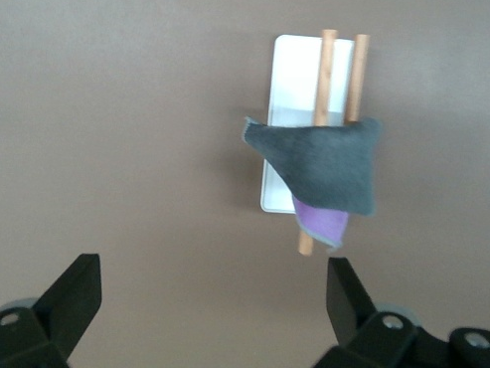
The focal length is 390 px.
Query: From this vantage point, how far off is the towel seen at x=327, y=164? Spell it out.
Result: Thirty-nine centimetres
Query: Relative to my gripper, is the towel seen at x=327, y=164 on the left or the right?
Result: Right
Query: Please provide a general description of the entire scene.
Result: A flat white object rests on a plain brownish-grey surface, with two wooden sticks lying across it. A dark grey cloth and a purple cloth are draped over the sticks. Black gripper parts are visible at the lower left and lower right of the view.
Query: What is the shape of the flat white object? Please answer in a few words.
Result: Rectangular with rounded corners
Query: What up/down adjustment of the end effector, in its own frame, centers it on the towel seen at x=327, y=164? Spell it out.
Result: Up: one centimetre
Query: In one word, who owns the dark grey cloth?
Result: Indeterminable
